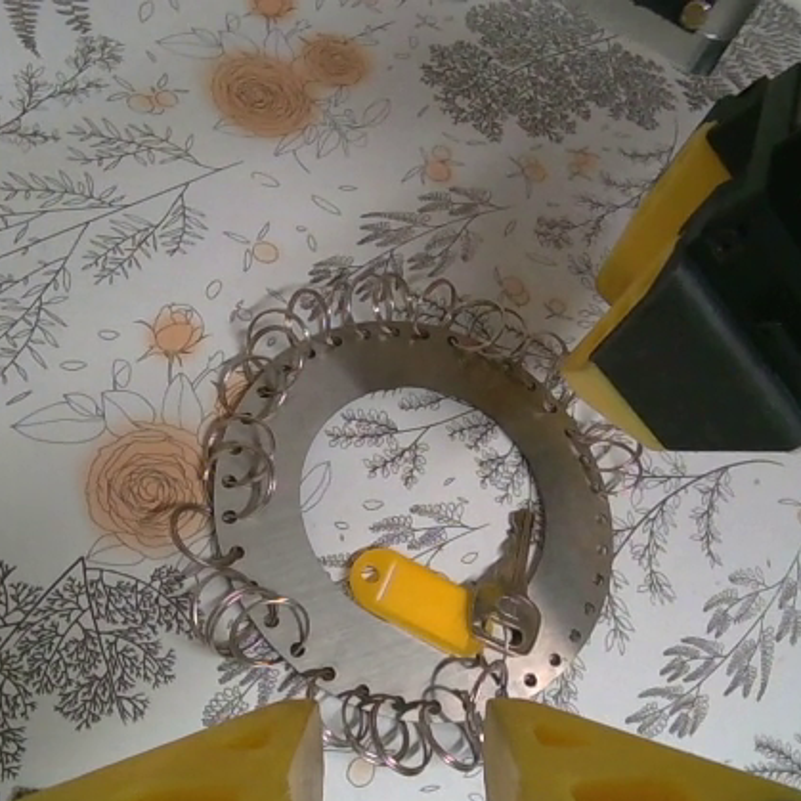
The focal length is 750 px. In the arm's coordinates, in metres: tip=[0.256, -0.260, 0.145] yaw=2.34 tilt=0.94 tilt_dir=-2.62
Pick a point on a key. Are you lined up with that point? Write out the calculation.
Key: at (507, 610)
Where the gripper would land if lowered straight down: (262, 778)
Error right in the image ~ 0.077 m
Error up in the image ~ 0.051 m
Image right, in the arm's axes = (cos(yaw), sin(yaw)) = (cos(2.34), sin(2.34)) = (-0.696, 0.718)
Image up, in the arm's axes = (-sin(yaw), cos(yaw)) = (-0.718, -0.696)
Move = error right * image right + error up * image up = 0.077 * (-0.696, 0.718) + 0.051 * (-0.718, -0.696) = (-0.090, 0.020) m
Target = tip + move = (0.256, -0.260) + (-0.090, 0.020) = (0.166, -0.240) m
Length of the move = sqrt((-0.090)**2 + 0.020**2) = 0.092 m
Lined up (within 0.02 m)? 0.092 >= 0.02, so no
